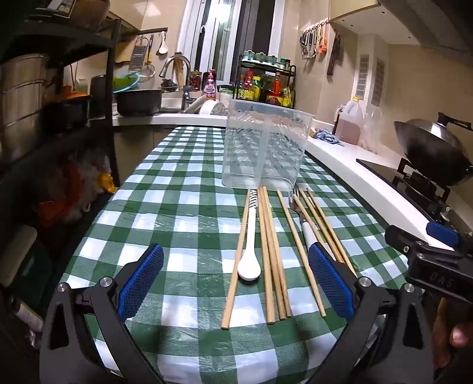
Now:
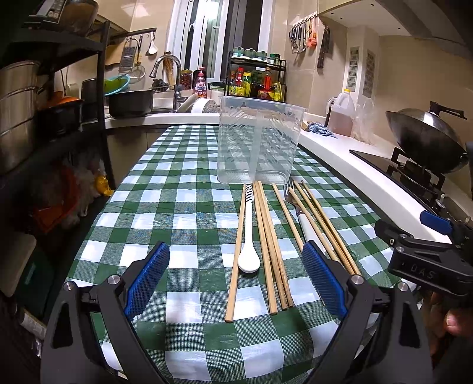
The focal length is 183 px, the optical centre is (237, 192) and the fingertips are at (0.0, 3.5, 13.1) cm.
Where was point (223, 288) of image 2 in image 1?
[221, 294]
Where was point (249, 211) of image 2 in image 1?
[252, 216]
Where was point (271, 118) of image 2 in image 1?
[279, 123]
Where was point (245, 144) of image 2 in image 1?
[252, 148]
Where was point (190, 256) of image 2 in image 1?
[189, 260]
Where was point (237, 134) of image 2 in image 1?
[244, 138]
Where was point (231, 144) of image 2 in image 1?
[238, 147]
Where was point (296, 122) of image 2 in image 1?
[304, 128]
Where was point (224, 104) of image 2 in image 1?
[232, 107]
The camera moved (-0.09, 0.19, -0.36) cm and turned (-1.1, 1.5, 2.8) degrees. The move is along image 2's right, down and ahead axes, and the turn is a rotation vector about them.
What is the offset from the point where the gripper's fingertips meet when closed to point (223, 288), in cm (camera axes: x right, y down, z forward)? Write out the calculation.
Match in image 1: (221, 294)
Lens distortion: too large to triangulate
Depth by eye ≈ 15.6 cm
Right of the camera ≈ -1.3 cm
Down from the camera ≈ 9.2 cm
From the fingertips = (right, down, depth) - fingertips = (-1.3, 9.2, 15.6) - (0.0, 3.5, 13.1) = (-1.3, 5.7, 2.5) cm
Between the fingers? no
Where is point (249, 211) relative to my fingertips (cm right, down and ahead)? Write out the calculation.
Match in image 1: (252, 216)
Lens distortion: small
Without the rotation = (252, 216) rotated by (1.1, -1.5, -2.8) degrees = (248, 212)
Parallax in x = 248 - 249 = -1 px, too small to triangulate
Depth by eye ≈ 25.7 cm
Right of the camera = (x - centre x) × depth / focal length = (249 - 237) × 25.7 / 183 = 1.7 cm
Down from the camera = (y - centre y) × depth / focal length = (211 - 192) × 25.7 / 183 = 2.7 cm
From the fingertips = (right, down, depth) - fingertips = (1.7, 2.7, 25.7) - (0.0, 3.5, 13.1) = (1.7, -0.8, 12.6) cm
Between the fingers? no
